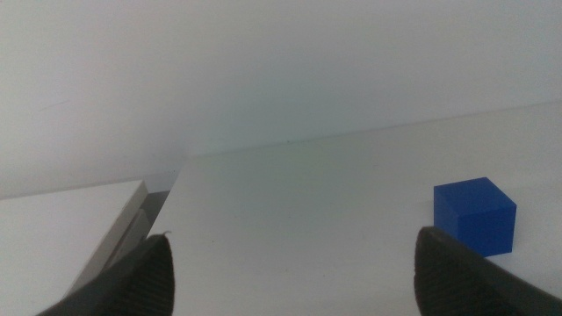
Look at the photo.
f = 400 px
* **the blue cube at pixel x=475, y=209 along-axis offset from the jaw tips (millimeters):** 195
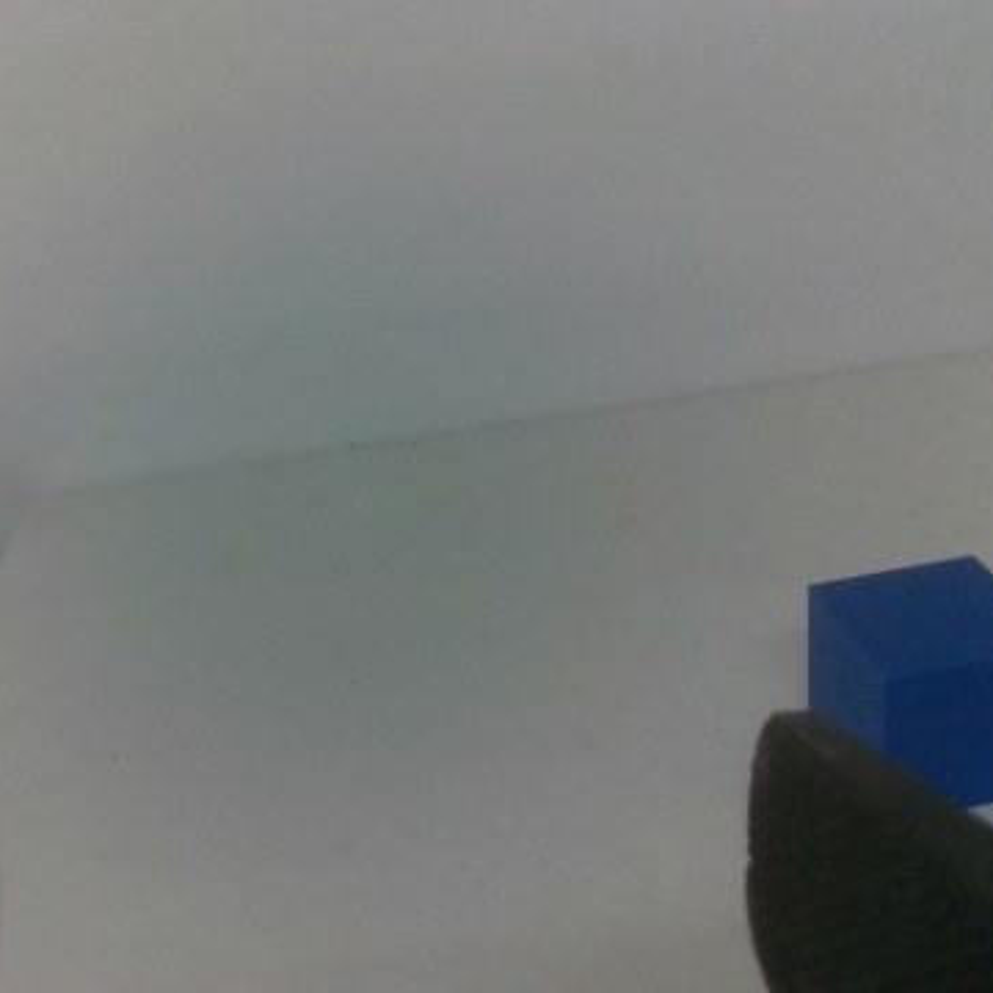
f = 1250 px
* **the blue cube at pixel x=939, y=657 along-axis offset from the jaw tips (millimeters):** 194
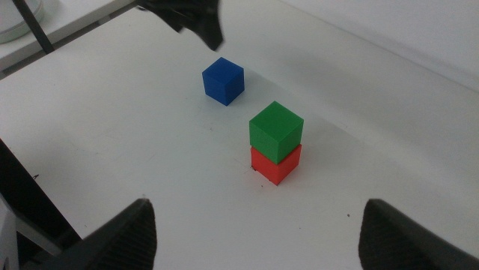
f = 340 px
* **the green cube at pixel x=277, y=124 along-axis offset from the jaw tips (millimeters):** 300
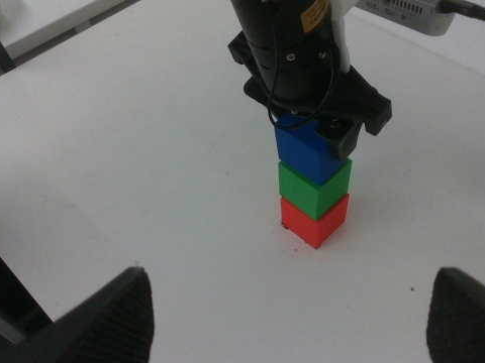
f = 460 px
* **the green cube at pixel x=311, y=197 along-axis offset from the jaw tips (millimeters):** 291
